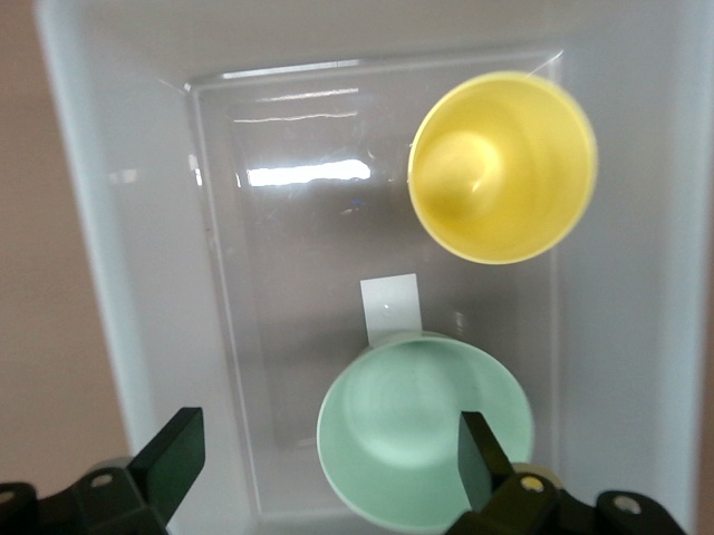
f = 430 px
Between the spot at pixel (499, 512) and the spot at pixel (367, 365), which is further from where the shot was taken? Reply in plain English.
Answer: The spot at pixel (367, 365) is further away.
How much distance lies between the spot at pixel (417, 188) and the spot at pixel (610, 161), point to point (cm)? Reply in plain English.
Answer: roughly 11.2 cm
Could you estimate how far the spot at pixel (575, 514) is from the camera (cm)? Reply in plain English.
Answer: Depth: 10.1 cm.
Can you tell if the spot at pixel (282, 517) is more than 23 cm away from the camera? Answer yes or no.
Answer: Yes.
I want to know how far the spot at pixel (610, 161) is from the camera. Use cm. Reply in plain English.
Answer: It's roughly 24.7 cm from the lens.
Distance of the spot at pixel (575, 514) relative to the spot at pixel (499, 512) (cm)? Reply in plain English.
Answer: I'd say 2.2 cm.
Looking at this photo, what's the depth of the spot at pixel (422, 287) (cm)? Reply in plain English.
Answer: The depth is 27.5 cm.
